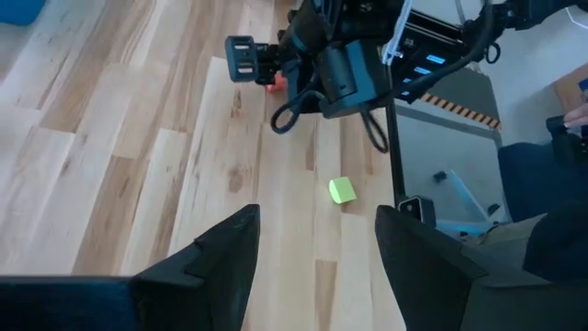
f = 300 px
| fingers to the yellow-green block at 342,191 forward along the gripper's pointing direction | 29 centimeters. |
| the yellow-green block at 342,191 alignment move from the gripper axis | Right 5 centimeters and down 12 centimeters. |
